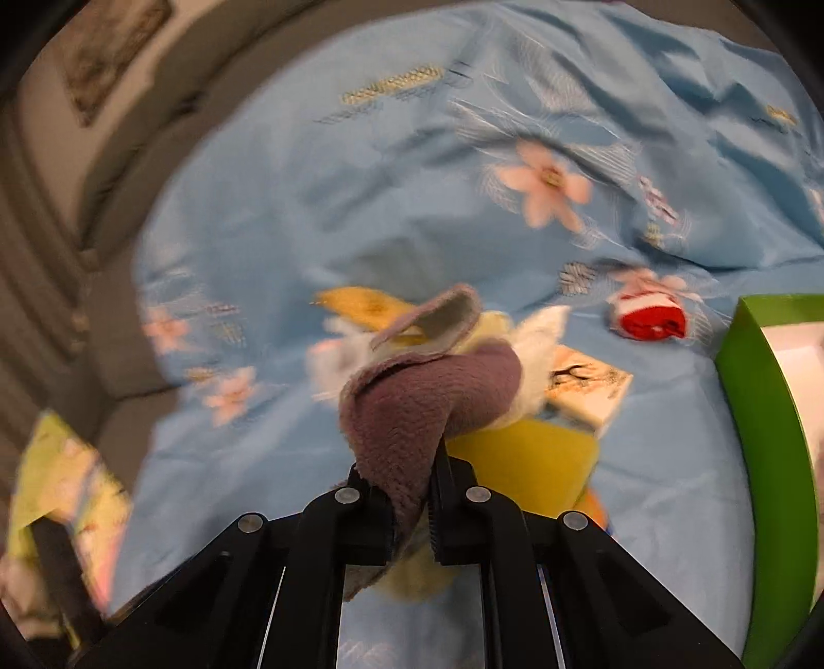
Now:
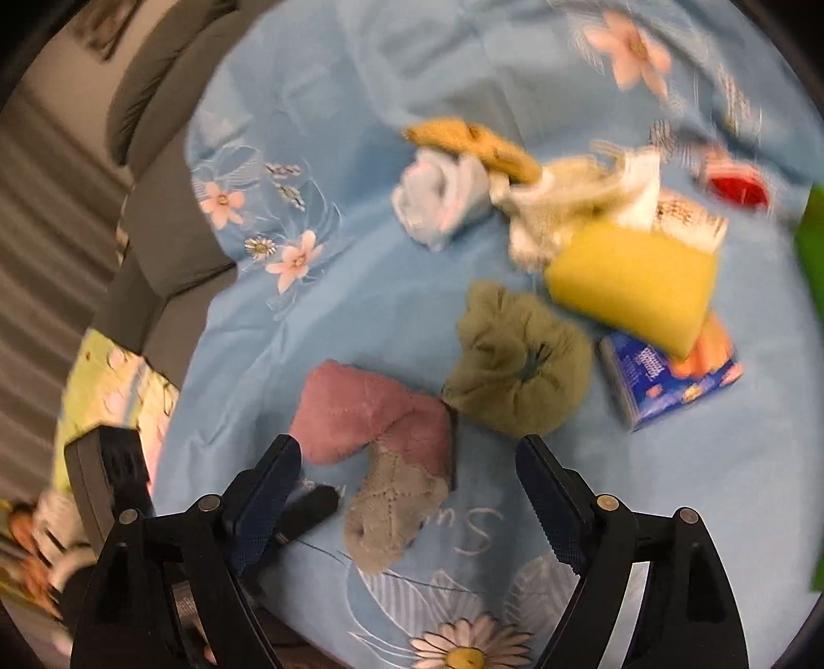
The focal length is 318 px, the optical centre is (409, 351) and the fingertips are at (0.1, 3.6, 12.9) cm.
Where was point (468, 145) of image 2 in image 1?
[371, 319]
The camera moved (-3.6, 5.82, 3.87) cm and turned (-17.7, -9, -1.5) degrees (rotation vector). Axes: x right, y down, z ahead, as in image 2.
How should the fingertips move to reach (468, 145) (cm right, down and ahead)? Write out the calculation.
In image 1: (371, 319)
Lens distortion: too large to triangulate
Depth by eye ≈ 21.3 cm
Right of the camera ≈ 4.8 cm
Down from the camera ≈ -16.6 cm
From the fingertips = (right, down, depth) - fingertips = (4.8, -16.6, 21.3) - (0.1, 3.6, 12.9) = (4.7, -20.2, 8.4) cm
Would closing now pinch that exact spot? no
